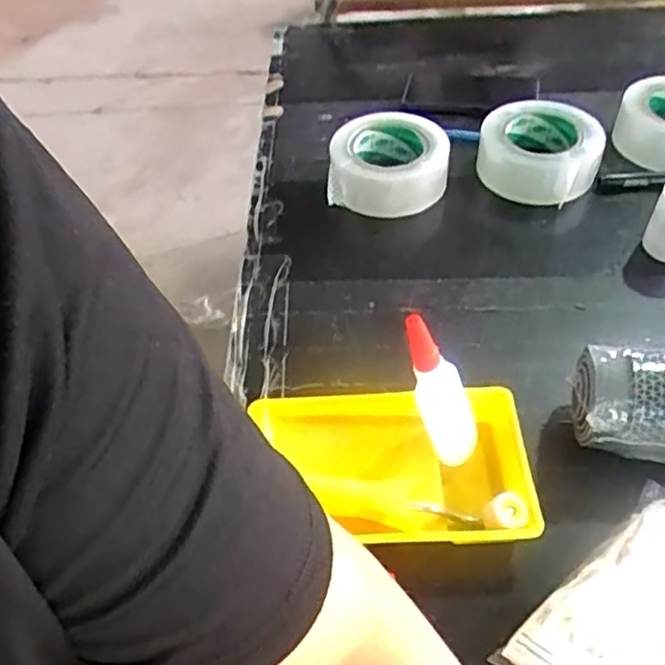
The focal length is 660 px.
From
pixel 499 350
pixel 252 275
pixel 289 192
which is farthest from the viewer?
pixel 289 192

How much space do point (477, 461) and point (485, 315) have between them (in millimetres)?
149

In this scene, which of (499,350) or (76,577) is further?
(499,350)

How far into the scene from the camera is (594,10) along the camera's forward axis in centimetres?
88.1

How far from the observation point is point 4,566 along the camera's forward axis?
0.168m

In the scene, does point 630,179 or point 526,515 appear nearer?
point 526,515

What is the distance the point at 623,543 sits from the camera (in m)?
0.424

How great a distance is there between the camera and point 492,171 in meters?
0.745

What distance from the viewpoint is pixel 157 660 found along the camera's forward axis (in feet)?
0.684

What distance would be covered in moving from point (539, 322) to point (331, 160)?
288 millimetres

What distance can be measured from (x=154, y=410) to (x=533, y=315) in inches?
18.33

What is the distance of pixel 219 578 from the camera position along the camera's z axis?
21.2 cm

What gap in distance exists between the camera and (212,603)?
21.0 cm

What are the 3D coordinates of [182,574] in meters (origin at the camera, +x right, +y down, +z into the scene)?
(-0.047, 0.076, 0.206)

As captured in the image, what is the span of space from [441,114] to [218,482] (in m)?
0.749

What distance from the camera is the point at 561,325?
0.588 m

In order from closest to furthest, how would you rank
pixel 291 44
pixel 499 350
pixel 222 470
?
pixel 222 470 < pixel 499 350 < pixel 291 44

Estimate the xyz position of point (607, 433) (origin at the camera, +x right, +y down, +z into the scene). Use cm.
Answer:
(18.9, 7.0, 45.3)

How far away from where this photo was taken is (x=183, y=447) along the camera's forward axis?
0.681 ft

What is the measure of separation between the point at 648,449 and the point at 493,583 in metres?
0.146

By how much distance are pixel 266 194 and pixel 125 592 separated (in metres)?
0.591

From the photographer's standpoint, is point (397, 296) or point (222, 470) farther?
point (397, 296)

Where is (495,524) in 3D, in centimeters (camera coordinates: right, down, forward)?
(11.0, 12.9, 44.0)
